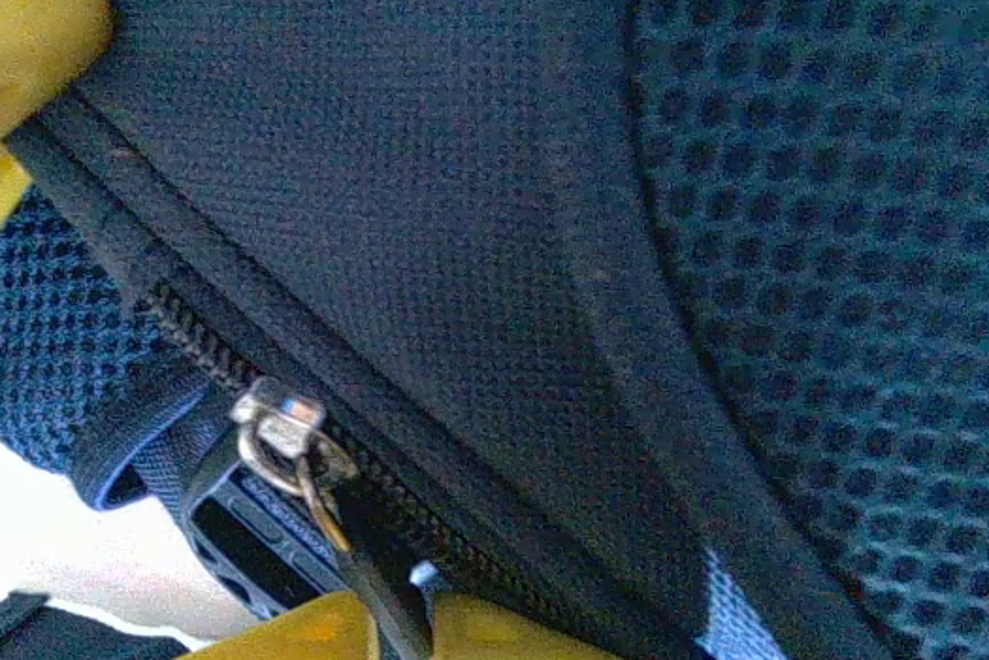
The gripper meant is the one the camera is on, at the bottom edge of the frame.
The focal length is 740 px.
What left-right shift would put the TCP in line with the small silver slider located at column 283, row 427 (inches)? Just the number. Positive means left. +0.5
